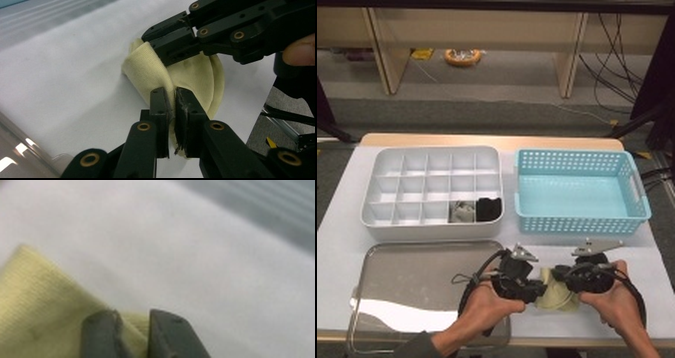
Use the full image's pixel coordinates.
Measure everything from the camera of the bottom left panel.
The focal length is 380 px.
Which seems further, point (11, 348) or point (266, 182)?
point (266, 182)

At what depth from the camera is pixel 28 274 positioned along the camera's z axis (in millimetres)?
82

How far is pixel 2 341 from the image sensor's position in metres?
0.08

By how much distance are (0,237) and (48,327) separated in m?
0.08

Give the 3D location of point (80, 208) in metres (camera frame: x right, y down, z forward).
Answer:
(-0.032, -0.025, 0.160)

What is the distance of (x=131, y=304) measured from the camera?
5.34 inches

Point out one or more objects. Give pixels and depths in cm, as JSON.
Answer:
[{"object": "sock", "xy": [14, 343], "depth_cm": 8.0}]

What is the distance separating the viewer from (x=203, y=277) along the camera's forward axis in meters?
0.14

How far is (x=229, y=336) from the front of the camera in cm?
12.9

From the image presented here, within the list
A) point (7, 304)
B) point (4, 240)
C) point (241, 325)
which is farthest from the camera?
point (4, 240)

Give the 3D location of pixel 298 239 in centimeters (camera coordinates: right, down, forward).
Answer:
(5.0, -1.0, 15.0)

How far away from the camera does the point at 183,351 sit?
8.0 centimetres

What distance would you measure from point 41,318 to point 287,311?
85 millimetres

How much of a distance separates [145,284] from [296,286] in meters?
0.05

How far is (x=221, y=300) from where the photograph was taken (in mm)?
136

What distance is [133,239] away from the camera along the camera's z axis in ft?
0.49

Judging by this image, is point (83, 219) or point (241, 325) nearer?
point (241, 325)

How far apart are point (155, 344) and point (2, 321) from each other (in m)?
0.04
